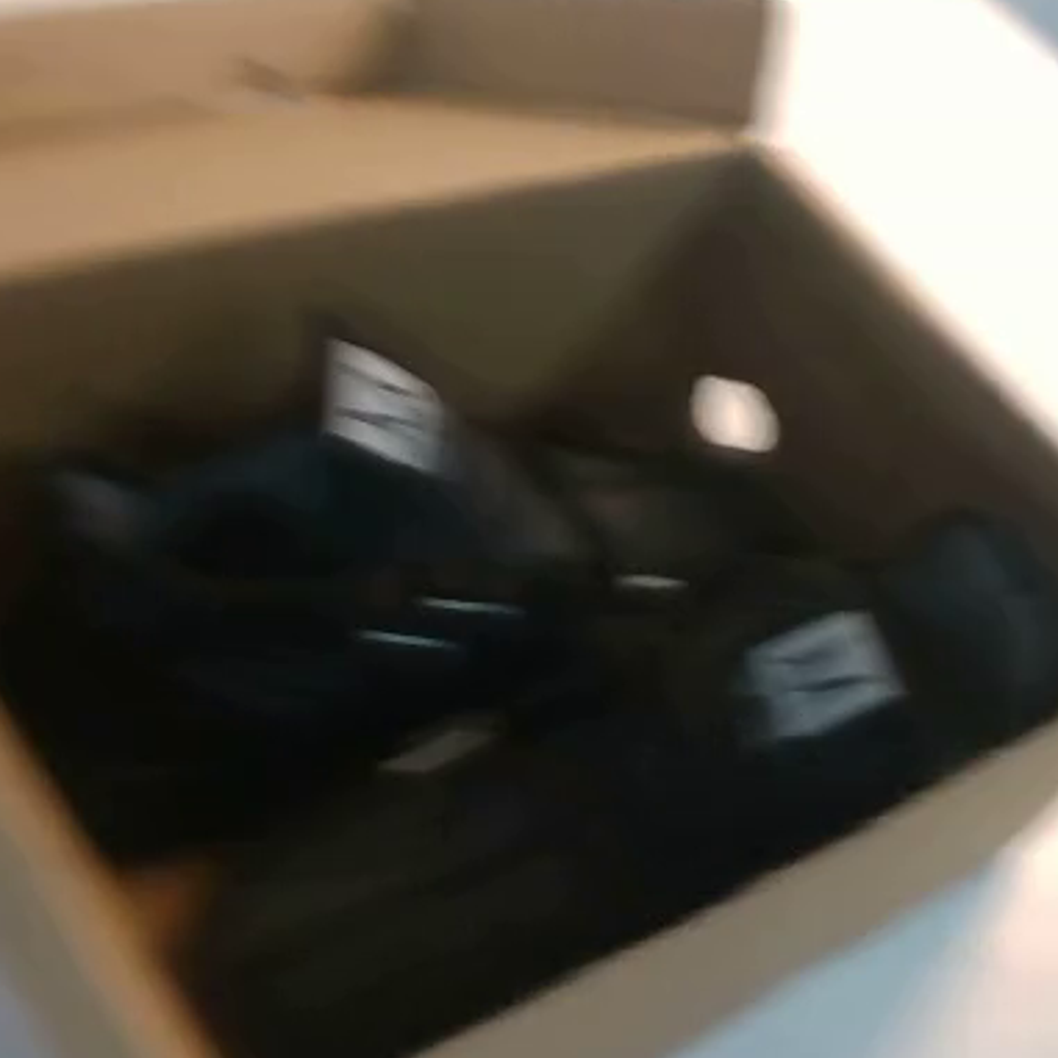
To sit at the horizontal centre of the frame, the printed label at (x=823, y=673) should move left.
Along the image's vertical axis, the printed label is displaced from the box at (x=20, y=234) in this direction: down.
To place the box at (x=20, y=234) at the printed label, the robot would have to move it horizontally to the right in the image.
